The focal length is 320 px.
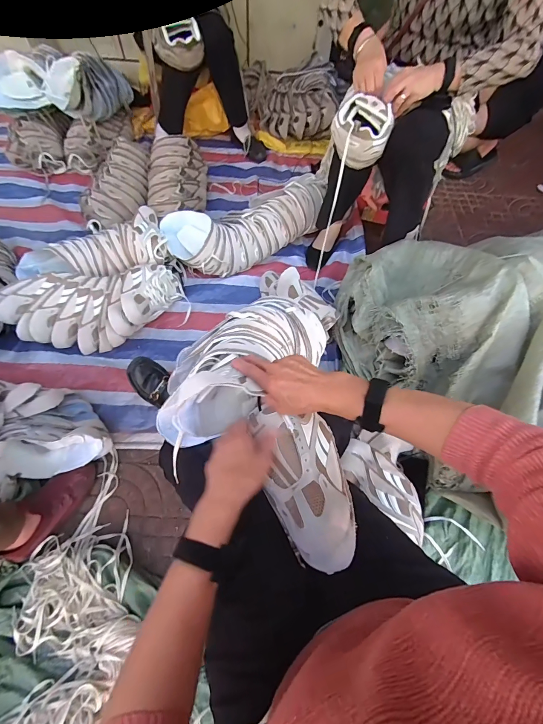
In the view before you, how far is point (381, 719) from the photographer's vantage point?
0.187m

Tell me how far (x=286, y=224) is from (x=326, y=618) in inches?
41.39

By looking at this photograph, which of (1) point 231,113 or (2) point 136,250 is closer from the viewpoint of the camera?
(2) point 136,250

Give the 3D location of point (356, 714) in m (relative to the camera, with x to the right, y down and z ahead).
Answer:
(0.051, 0.213, 0.195)

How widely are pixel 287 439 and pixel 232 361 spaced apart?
0.487ft

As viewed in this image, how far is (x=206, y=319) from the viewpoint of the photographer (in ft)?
3.537

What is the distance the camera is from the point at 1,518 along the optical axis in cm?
60.4

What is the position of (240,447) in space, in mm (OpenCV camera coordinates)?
(-40, 109, 414)

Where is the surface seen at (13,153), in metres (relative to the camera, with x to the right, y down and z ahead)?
(-1.000, -0.809, 1.251)

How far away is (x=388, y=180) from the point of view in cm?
88.8

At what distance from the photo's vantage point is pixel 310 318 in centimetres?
65.9

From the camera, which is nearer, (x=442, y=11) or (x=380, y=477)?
(x=380, y=477)

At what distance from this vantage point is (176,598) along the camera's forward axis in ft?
0.984

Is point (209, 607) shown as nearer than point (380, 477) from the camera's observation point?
Yes

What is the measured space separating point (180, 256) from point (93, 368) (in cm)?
43.9

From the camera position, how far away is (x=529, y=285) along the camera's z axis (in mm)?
747

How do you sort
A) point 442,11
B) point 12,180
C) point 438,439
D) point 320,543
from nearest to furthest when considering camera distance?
point 438,439 < point 320,543 < point 442,11 < point 12,180

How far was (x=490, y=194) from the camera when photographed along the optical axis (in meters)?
1.390

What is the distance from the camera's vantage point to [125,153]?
1.177 m

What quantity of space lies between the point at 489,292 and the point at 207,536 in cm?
77.2

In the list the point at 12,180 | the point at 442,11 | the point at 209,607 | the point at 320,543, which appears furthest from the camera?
the point at 12,180

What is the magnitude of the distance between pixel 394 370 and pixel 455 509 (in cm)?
37.1

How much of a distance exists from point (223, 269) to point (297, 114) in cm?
84.3
